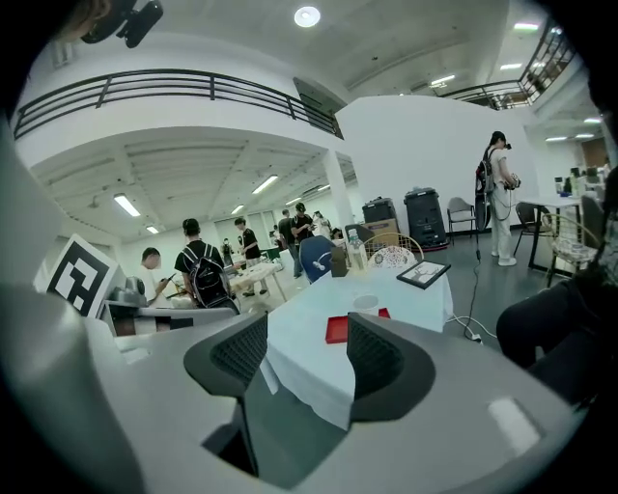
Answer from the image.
Distance of point (364, 282) relative to the cup at (365, 303)?
=> 0.3 meters
What's the depth of the cup at (365, 303) in this frame?
=> 0.4 meters
Determine the distance from point (352, 174) to point (417, 255).
=> 4.2 meters
